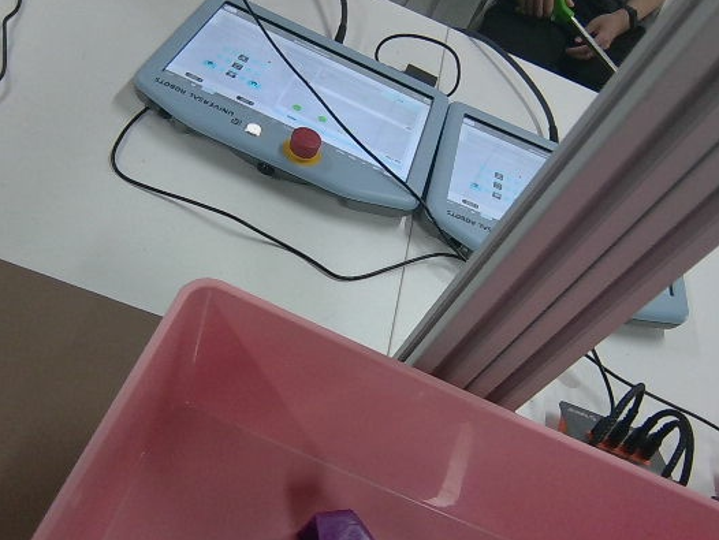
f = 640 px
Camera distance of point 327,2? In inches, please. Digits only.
34.2
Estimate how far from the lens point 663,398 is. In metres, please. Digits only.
0.627
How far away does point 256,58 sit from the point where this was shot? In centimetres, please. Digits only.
68.5
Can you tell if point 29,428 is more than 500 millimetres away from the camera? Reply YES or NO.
NO.
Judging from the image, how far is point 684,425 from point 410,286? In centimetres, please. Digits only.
25.2
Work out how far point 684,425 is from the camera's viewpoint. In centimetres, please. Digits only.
47.9
